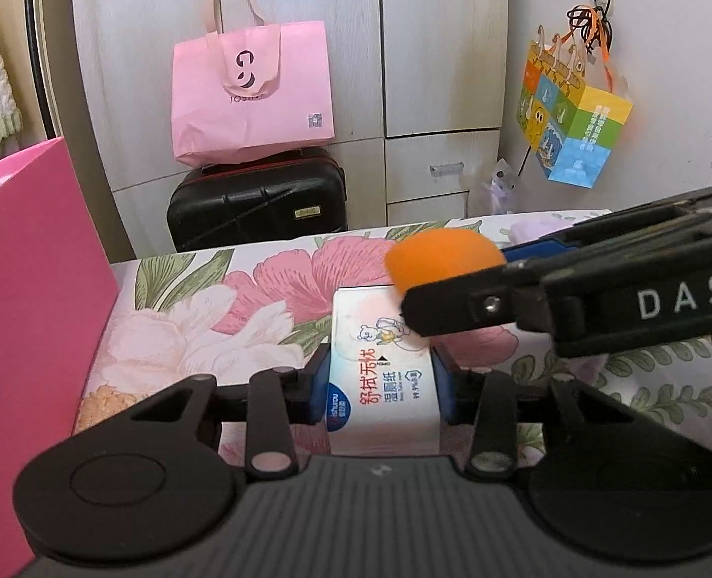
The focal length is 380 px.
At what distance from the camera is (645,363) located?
0.494 ft

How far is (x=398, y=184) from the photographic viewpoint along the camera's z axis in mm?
960

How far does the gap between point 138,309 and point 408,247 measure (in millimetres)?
171

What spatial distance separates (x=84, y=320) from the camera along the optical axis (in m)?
0.17

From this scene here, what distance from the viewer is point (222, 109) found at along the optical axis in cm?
61.5

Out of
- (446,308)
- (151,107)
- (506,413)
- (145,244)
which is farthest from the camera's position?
(145,244)

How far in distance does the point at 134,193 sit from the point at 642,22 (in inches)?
44.09

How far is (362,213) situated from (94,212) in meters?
0.80

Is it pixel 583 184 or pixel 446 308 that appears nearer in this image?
pixel 446 308

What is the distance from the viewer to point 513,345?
172mm

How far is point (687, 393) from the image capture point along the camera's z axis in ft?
0.43

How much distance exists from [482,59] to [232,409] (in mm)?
978

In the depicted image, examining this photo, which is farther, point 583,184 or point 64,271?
point 583,184

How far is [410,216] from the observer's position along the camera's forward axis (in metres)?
1.03

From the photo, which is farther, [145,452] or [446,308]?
[446,308]

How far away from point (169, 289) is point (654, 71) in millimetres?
710

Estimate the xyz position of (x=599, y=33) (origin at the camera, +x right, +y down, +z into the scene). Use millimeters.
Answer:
(426, -448, 443)

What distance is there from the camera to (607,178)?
56.9cm

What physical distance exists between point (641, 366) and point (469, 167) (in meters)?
0.93

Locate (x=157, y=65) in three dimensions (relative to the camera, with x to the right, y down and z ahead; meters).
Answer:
(-0.435, -0.467, 0.616)

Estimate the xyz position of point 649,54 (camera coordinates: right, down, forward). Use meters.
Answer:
(0.476, -0.377, 0.376)

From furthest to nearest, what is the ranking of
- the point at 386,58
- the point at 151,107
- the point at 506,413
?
1. the point at 386,58
2. the point at 151,107
3. the point at 506,413

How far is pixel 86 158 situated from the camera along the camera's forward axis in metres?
0.83
